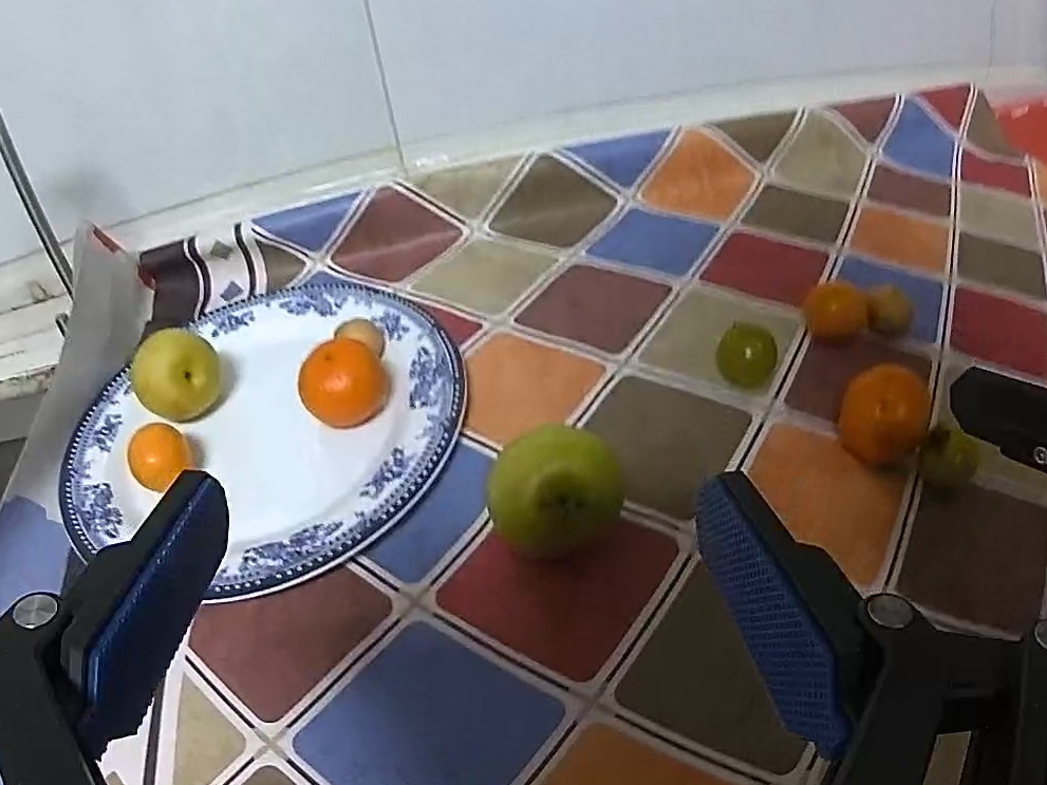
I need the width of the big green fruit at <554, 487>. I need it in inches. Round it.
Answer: Best guess: 2 in.
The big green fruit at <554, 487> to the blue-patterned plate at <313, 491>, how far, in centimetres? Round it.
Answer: I'd say 12 cm.
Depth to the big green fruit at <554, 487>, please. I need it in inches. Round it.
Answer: It's about 8 in away.
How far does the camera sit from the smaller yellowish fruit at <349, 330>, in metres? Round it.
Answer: 0.33 m, roughly.
